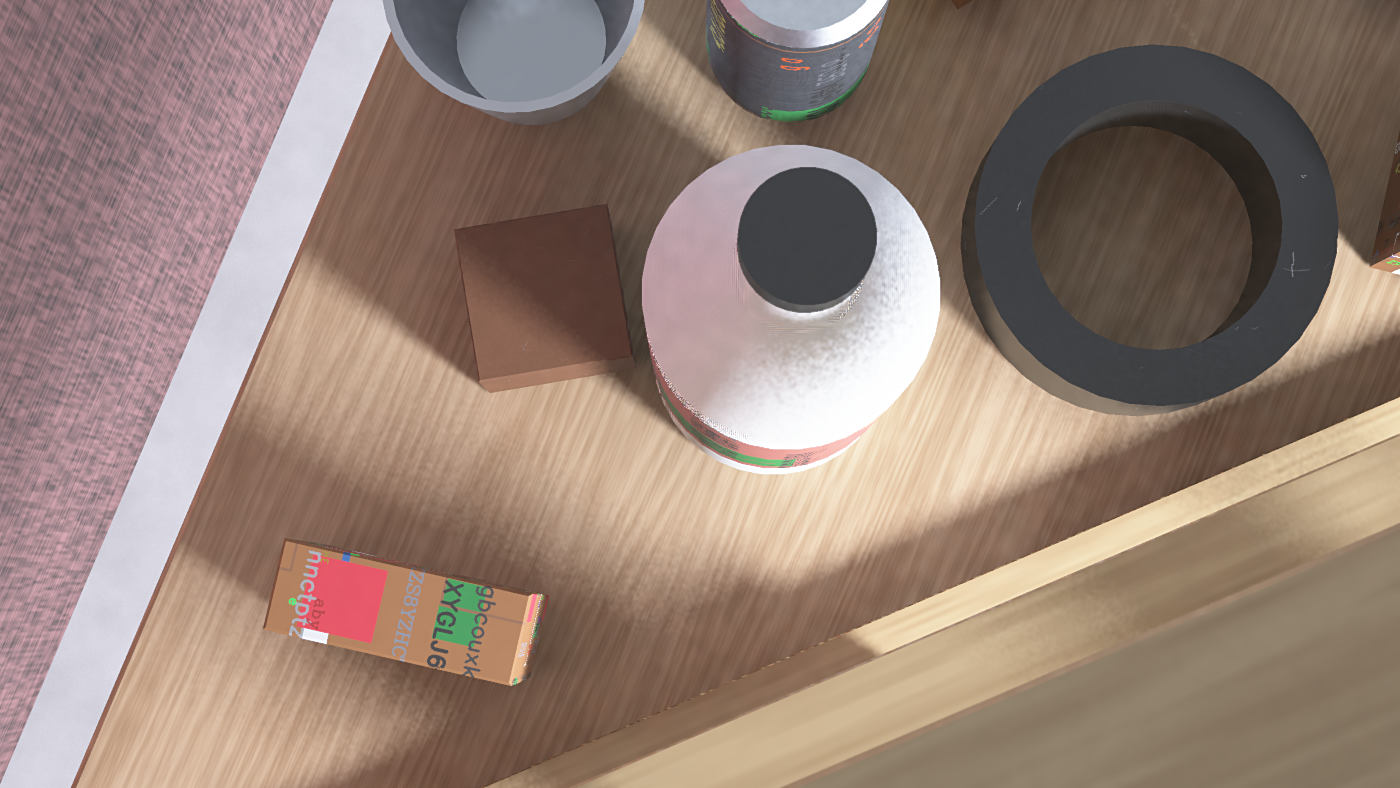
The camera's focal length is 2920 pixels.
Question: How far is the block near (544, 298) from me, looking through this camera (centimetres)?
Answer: 88.1 cm

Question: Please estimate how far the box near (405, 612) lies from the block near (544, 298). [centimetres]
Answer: 11.2 cm

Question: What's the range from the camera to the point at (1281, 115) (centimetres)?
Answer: 88.5 cm

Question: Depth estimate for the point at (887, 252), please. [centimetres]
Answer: 70.8 cm

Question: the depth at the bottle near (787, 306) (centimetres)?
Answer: 63.4 cm

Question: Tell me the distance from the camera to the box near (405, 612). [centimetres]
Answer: 82.8 cm

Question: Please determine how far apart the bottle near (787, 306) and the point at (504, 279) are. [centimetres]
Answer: 26.0 cm

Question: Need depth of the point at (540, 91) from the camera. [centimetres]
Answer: 92.9 cm

